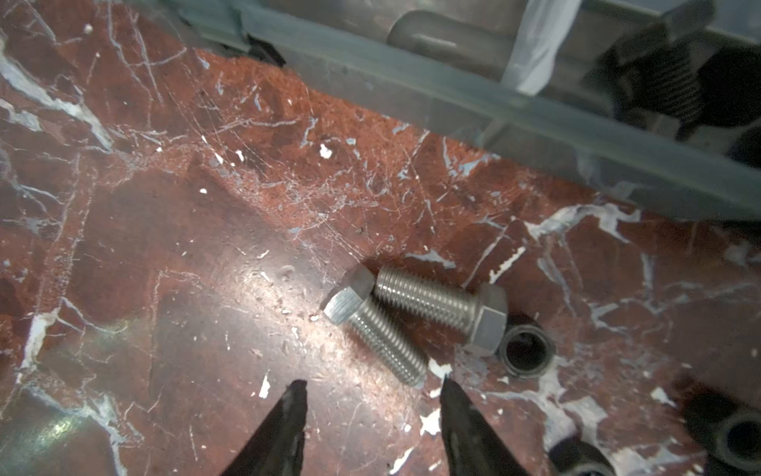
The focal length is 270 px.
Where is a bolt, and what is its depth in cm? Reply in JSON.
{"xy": [350, 304], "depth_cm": 10.4}
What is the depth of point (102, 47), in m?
0.14
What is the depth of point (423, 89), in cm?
7.2
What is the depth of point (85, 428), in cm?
15.4
